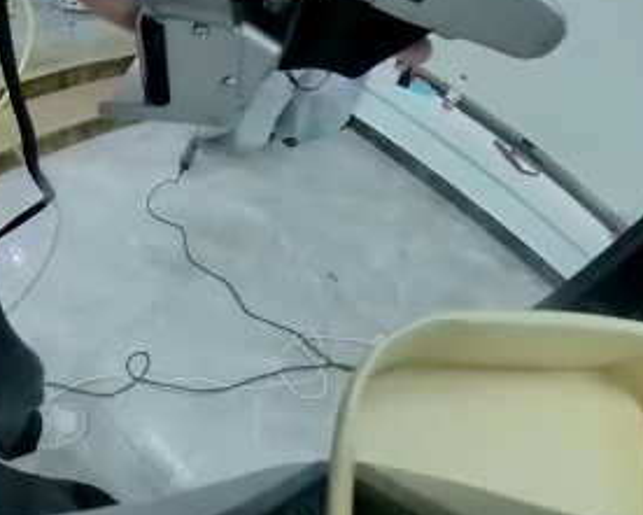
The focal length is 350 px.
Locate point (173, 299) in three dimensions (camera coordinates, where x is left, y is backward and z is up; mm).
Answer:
(455, -1032, -124)

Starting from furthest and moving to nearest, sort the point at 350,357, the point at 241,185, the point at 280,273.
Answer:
the point at 241,185 → the point at 280,273 → the point at 350,357

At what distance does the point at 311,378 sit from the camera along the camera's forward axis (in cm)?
99.7

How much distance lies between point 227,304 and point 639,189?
2.056 metres

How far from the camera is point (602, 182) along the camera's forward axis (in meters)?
1.567

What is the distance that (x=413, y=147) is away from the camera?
1.936 metres

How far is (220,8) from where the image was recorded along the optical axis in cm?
10.2

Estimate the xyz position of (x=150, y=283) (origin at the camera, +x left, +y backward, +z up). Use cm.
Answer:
(53.6, -104.2, -7.4)

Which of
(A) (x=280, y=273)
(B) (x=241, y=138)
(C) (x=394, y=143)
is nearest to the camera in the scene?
(A) (x=280, y=273)

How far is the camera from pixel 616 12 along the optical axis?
1162 mm

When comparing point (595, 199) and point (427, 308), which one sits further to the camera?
point (595, 199)

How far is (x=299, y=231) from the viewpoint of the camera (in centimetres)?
138.9

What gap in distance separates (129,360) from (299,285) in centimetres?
59.2

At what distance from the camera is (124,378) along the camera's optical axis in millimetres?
833

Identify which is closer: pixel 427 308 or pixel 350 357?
pixel 350 357

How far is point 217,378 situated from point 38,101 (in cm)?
148.0

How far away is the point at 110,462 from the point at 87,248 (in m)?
0.679

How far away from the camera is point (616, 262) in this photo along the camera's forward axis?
1.457 ft

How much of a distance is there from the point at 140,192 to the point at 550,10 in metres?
1.417

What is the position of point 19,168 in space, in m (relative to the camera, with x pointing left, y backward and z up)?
(1.188, -1.149, 0.371)

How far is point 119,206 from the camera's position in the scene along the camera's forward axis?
1.199 meters

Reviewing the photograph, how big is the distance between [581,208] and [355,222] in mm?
1271

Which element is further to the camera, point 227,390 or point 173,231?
point 173,231
